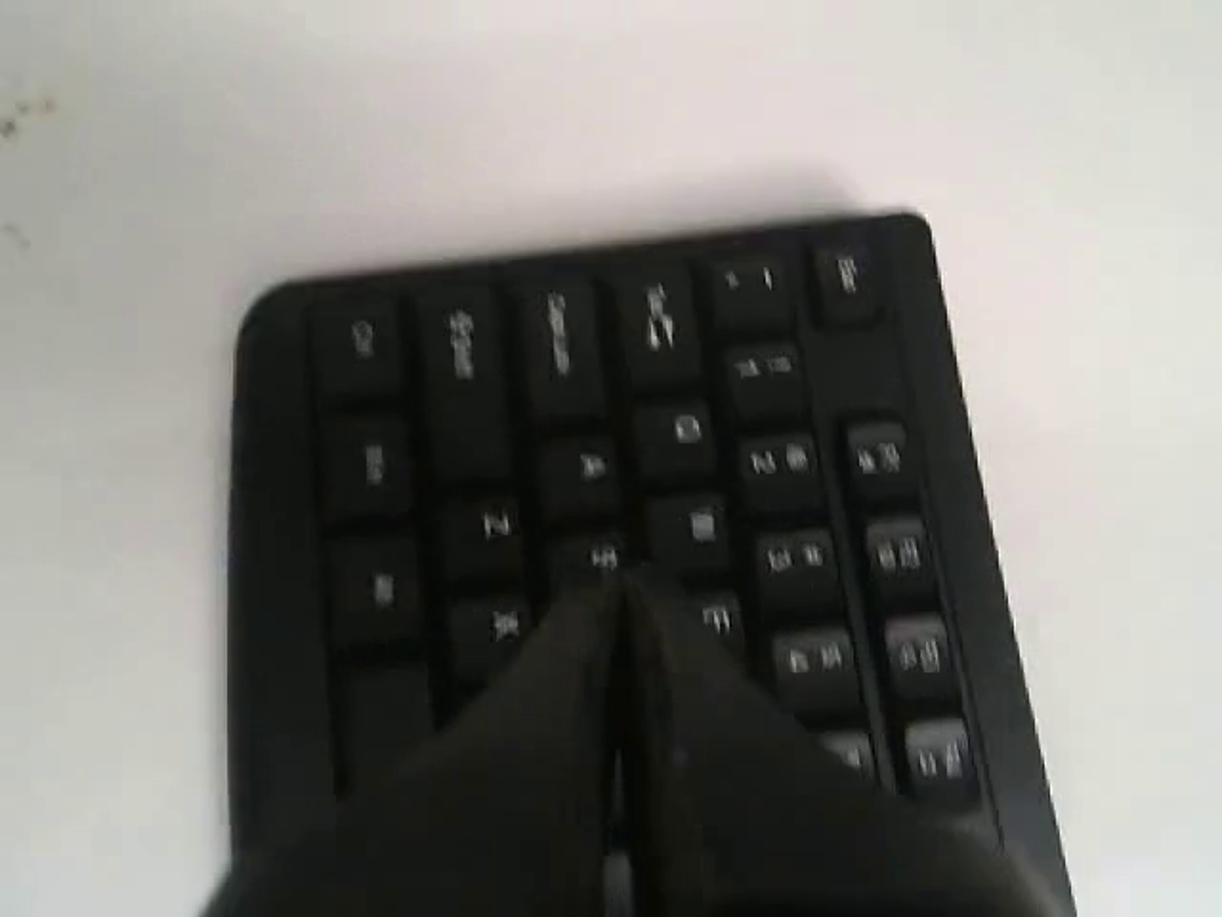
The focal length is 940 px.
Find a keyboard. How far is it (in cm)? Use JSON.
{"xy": [728, 409], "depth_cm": 17.9}
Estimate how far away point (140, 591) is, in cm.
18.2
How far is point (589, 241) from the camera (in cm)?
19.9
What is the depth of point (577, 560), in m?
0.17
